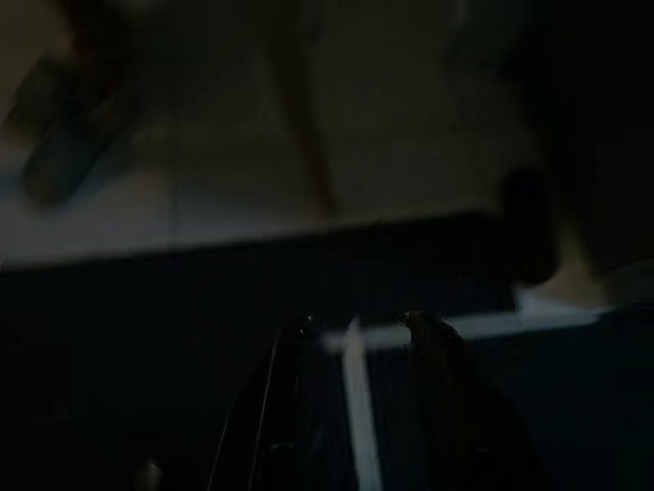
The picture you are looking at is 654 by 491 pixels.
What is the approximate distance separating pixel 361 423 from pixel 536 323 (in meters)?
0.29

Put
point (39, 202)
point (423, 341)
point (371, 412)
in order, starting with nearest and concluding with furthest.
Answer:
point (423, 341)
point (371, 412)
point (39, 202)

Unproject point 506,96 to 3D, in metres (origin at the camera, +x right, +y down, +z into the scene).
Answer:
(0.350, -0.282, 0.808)

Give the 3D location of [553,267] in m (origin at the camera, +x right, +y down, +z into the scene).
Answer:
(0.347, 0.041, 0.633)

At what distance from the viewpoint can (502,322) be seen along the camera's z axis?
1.975 feet

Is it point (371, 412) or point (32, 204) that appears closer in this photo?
point (371, 412)

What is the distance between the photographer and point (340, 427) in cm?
55.8

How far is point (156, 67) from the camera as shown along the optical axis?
2.673ft

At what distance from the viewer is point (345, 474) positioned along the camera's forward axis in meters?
0.54

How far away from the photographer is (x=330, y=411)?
56.4 centimetres

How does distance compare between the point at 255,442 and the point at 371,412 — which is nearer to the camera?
the point at 255,442

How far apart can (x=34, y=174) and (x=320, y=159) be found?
47.5 centimetres

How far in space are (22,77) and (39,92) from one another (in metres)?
0.14

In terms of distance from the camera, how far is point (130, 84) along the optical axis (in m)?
0.80

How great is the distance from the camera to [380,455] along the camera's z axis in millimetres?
545

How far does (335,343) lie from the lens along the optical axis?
0.59 meters

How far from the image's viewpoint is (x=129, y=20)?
846 millimetres

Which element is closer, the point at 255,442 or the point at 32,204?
the point at 255,442

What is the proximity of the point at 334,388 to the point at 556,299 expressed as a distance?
0.35 meters

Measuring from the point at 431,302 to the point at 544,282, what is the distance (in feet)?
0.58

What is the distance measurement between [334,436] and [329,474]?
0.150 feet

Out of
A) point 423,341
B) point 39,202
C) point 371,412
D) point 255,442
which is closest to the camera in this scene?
point 255,442

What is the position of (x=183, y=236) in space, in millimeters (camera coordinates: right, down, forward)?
(-233, -6, 671)
